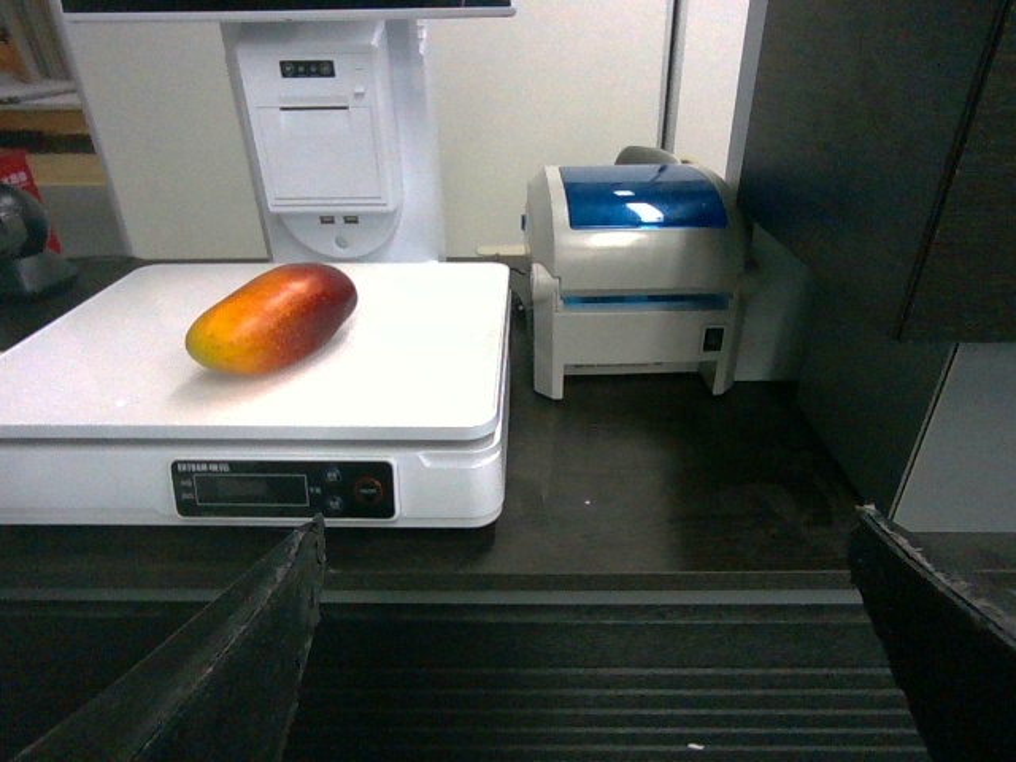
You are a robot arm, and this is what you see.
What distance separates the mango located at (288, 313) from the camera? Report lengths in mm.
~398 mm
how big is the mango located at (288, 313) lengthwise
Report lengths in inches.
~4.4 in
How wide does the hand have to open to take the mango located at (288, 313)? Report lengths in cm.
~5.7 cm
